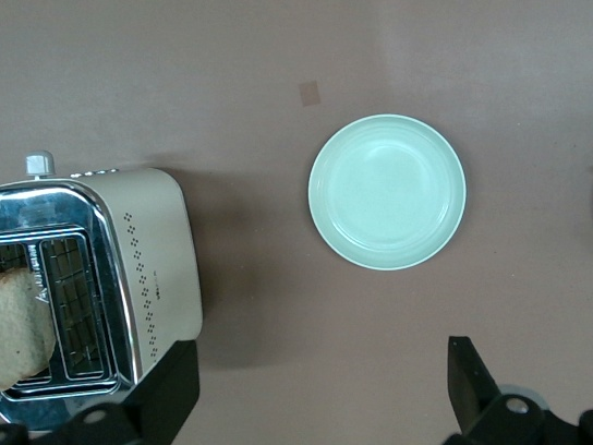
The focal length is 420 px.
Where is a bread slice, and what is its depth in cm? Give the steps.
Location: (27, 335)
Endpoints: (27, 269), (27, 377)
Size in pixels = 377 − 269 = 108 px
True size ≈ 10.2 cm
Depth = focal length × true size ÷ size in pixels = 420 × 10.2 ÷ 108 = 39.7 cm
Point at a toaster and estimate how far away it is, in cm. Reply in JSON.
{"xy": [103, 237], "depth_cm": 38.9}
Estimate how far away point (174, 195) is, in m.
0.53
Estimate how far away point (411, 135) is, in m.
0.54
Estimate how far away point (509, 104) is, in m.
0.54
